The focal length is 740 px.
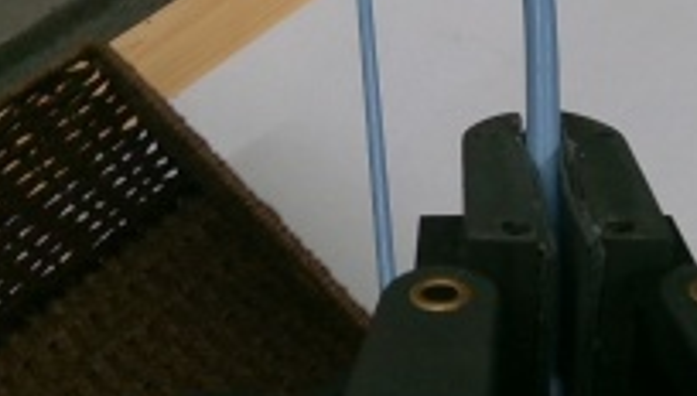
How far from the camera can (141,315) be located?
0.40m

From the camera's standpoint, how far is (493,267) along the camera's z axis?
0.08 metres

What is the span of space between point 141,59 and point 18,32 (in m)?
1.04

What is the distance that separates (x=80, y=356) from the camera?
39.1 centimetres

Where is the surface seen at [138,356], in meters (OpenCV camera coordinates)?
(-0.098, 0.075, 0.384)

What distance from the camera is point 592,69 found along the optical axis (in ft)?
1.38

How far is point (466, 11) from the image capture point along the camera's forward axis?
1.515ft

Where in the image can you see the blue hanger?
[534, 15]

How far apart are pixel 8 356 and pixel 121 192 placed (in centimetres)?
9.5

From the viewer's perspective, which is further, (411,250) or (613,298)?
(411,250)

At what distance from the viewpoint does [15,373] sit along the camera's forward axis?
39.4cm

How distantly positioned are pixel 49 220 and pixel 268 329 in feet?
0.39

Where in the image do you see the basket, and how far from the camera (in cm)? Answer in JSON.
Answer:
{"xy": [29, 237], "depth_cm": 38.6}

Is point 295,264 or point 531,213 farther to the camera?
point 295,264

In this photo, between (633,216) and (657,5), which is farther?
(657,5)

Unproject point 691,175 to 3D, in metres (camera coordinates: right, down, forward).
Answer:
(0.183, -0.011, 0.373)

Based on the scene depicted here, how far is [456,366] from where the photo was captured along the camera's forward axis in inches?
2.49

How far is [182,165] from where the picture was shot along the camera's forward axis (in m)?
0.40
